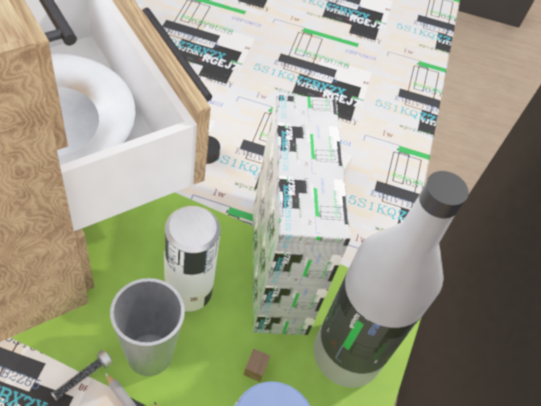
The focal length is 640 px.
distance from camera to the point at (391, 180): 853 millimetres
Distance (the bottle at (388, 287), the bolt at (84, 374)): 320 millimetres
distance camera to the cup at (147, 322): 658 millimetres
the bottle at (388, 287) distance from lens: 522 millimetres
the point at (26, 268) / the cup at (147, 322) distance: 140 millimetres
